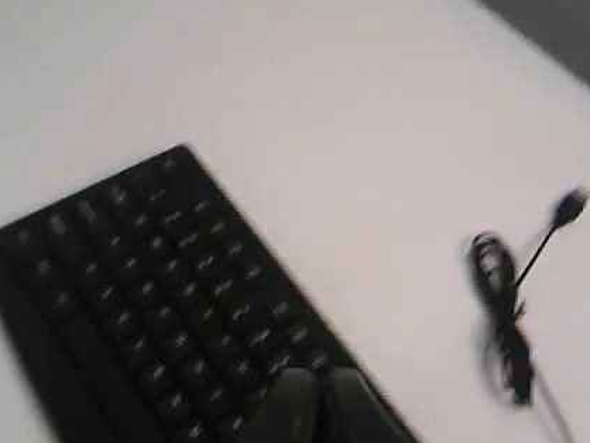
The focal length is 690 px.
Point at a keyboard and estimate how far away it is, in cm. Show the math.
Pixel: (153, 318)
Edges: (38, 398), (257, 238)
Span in the image = √((257 − 38)² + (398 − 238)²) = 271 px
True span ≈ 14.9 cm
Distance = focal length × true span ÷ span in the image = 690 × 14.9 ÷ 271 = 37.9 cm
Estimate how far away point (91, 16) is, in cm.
53.3
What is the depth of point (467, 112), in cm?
52.9
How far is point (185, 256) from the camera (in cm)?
40.8
